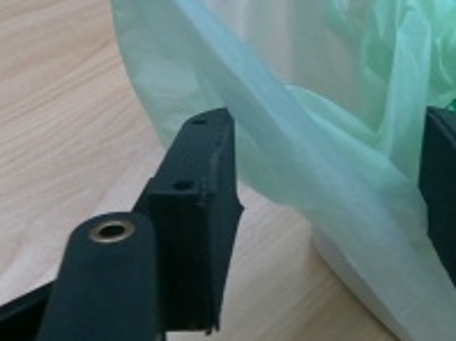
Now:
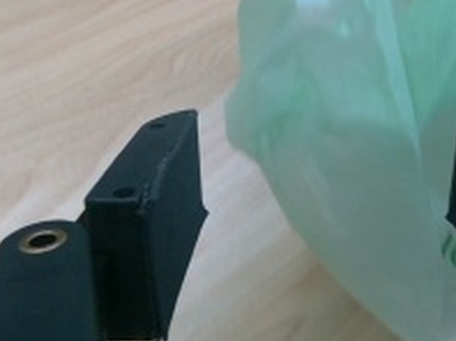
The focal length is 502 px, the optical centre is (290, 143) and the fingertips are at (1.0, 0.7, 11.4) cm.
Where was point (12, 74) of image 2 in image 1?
[4, 130]
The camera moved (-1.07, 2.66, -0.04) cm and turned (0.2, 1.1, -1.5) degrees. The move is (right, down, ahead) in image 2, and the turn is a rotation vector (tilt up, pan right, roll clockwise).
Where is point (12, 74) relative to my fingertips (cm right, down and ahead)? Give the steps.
Match in image 1: (4, 130)
Lens distortion: small
Corrected for the turn = (4, 130) rotated by (-0.2, -1.1, 1.5) degrees = (-8, 124)
Disparity in y = 124 - 74 = 50 px
Pixels from centre = 124 - 143 = -19 px
Depth = (focal length * move down - pixels from centre * move ahead) / disparity = (502 * 2.66 - (-19) * (-0.04)) / 50 = (1335.32 - 0.76) / 50 = 1334.56 / 50 = 26.7 cm
Right of the camera: about -14.9 cm
Down from the camera: about -3.7 cm
Offset = (right, down, depth) - fingertips = (-14.9, -3.7, 26.7) - (1.0, 0.7, 11.4) = (-15.9, -4.4, 15.3) cm
Is that point where the fingertips would close? no
